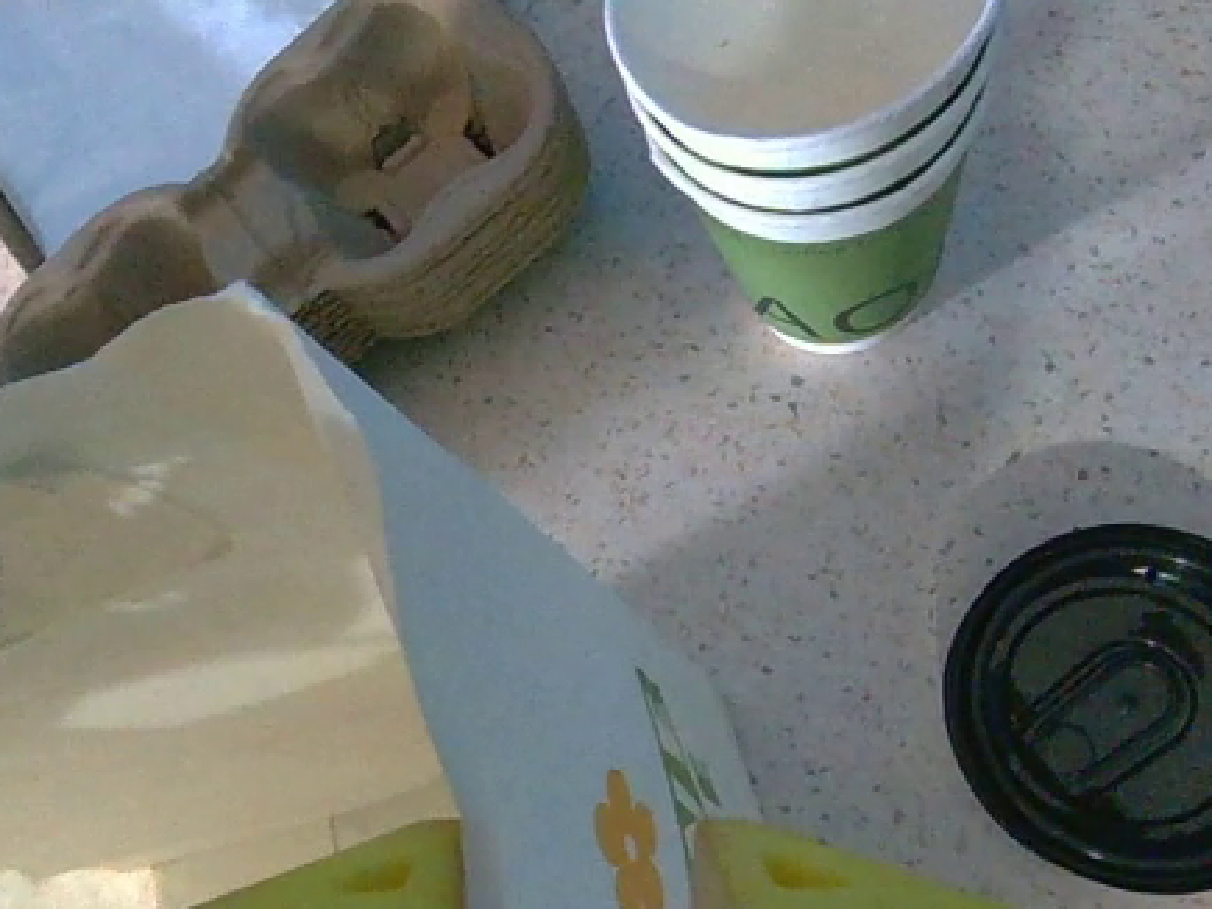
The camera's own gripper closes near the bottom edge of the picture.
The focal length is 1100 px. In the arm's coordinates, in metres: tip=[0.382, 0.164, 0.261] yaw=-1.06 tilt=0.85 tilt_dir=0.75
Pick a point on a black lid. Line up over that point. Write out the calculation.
Black lid: at (1149, 723)
Where the gripper would land: (809, 874)
Error right in the image ≈ 0.092 m
Error up in the image ≈ 0.036 m
Image right, in the arm's axes = (cos(yaw), sin(yaw)) = (cos(-1.06), sin(-1.06)) = (0.489, -0.872)
Image up, in the arm's axes = (-sin(yaw), cos(yaw)) = (0.872, 0.489)
Move = error right × image right + error up × image up = 0.092 × (0.489, -0.872) + 0.036 × (0.872, 0.489) = (0.076, -0.063) m
New position = tip + move = (0.382, 0.164) + (0.076, -0.063) = (0.458, 0.101) m
Distance to move = √(0.076² + (-0.063)²) = 0.099 m
Lined up before moving (within 0.02 m)? 0.099 ≥ 0.02, so no
